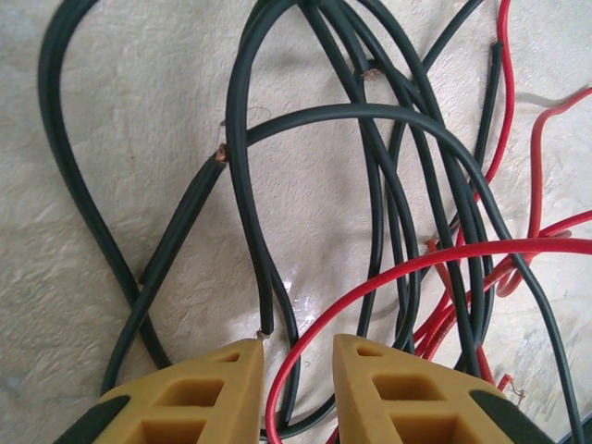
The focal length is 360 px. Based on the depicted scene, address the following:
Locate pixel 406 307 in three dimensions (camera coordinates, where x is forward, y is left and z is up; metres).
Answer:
(0.132, -0.042, -0.032)

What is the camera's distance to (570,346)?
270 mm

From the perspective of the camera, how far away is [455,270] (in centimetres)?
10.0

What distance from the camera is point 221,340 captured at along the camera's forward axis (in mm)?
100

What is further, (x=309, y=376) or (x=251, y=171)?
(x=309, y=376)

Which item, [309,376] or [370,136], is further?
[309,376]

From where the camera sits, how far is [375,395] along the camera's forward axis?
0.063 meters

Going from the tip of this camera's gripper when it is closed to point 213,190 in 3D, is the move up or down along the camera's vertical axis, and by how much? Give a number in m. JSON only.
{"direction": "up", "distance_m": 0.041}

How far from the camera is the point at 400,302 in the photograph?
135 millimetres

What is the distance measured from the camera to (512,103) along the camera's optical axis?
14.1 cm

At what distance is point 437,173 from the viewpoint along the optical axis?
0.133m

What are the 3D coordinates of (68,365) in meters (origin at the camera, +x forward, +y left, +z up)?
(0.079, 0.050, -0.032)

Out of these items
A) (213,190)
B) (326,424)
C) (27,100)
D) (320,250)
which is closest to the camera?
(27,100)

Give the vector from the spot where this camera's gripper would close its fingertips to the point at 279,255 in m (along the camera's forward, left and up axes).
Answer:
(0.010, 0.004, 0.024)

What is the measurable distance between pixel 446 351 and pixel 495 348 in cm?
5.1

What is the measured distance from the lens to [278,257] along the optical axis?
0.339 ft

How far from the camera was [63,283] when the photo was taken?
0.245 feet

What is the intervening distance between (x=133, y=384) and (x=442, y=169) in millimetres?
120

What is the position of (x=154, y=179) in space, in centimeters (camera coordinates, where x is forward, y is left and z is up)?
(8.0, 3.1, 0.9)

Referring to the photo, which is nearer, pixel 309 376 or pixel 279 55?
pixel 279 55

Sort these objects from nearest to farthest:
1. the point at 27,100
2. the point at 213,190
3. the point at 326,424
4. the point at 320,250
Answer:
the point at 27,100 → the point at 213,190 → the point at 320,250 → the point at 326,424

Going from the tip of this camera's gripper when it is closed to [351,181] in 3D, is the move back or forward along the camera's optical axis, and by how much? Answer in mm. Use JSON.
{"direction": "forward", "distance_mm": 18}

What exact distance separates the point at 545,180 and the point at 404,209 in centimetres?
12.1

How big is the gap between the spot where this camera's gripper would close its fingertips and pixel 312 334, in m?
0.012

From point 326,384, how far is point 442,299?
5.5 centimetres

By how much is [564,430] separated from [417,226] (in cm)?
32.2

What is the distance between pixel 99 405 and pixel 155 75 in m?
0.064
